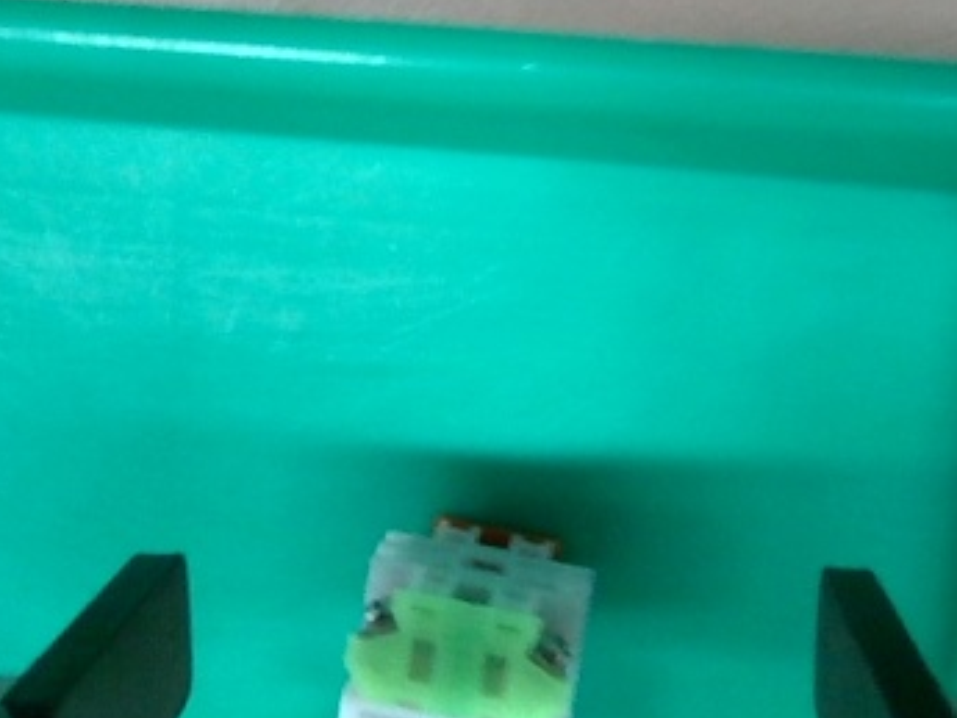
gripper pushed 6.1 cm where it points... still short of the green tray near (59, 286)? No.
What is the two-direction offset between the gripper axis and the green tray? 8.3 cm left and 4.8 cm up.
